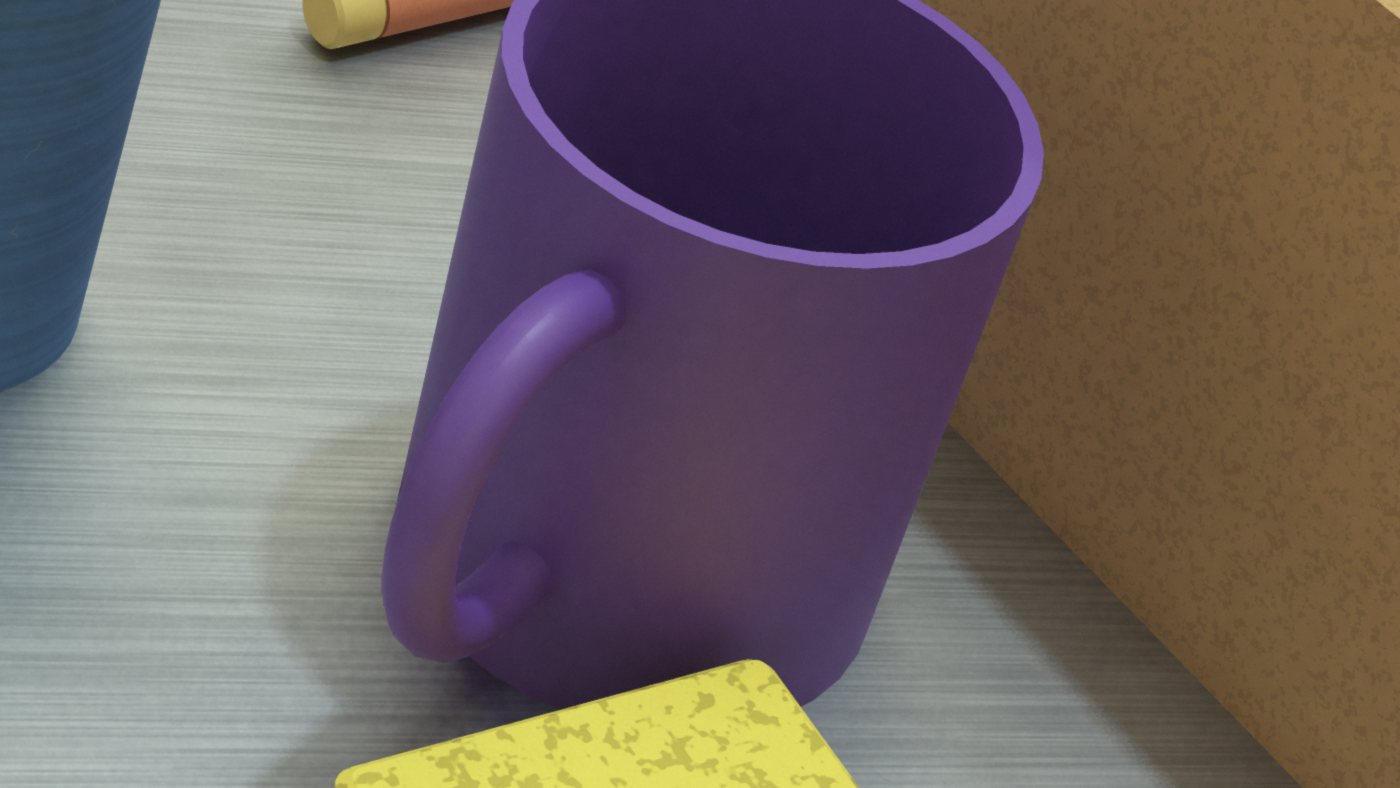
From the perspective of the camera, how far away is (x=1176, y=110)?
441 mm

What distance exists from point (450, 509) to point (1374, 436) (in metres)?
0.145

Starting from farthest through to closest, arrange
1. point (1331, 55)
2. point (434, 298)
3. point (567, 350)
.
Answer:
point (434, 298)
point (1331, 55)
point (567, 350)

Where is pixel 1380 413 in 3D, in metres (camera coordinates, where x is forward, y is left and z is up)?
(0.423, -0.102, -0.003)

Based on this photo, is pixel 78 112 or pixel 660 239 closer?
pixel 660 239

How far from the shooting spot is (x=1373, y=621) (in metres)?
0.434

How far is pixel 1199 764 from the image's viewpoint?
453 mm

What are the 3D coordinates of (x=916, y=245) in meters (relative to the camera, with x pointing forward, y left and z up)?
(0.443, -0.034, 0.023)

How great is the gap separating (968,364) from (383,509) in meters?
0.101

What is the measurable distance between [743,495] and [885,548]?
38 mm

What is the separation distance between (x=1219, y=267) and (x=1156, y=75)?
0.032 meters

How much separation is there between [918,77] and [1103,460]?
0.080 m

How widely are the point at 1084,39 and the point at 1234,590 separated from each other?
92 millimetres

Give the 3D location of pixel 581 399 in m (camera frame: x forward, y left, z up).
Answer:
(0.395, 0.017, -0.001)

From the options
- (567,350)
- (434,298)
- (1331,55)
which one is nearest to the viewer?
(567,350)

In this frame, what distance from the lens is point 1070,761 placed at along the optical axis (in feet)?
1.465

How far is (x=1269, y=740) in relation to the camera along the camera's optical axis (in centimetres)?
45.8

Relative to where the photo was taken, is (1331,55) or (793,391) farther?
(1331,55)

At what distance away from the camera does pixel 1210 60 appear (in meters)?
0.433

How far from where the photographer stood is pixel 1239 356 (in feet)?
1.453

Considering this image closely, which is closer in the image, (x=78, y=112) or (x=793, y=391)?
(x=793, y=391)

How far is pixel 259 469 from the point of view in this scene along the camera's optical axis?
0.454 meters

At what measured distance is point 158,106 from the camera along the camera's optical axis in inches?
20.49
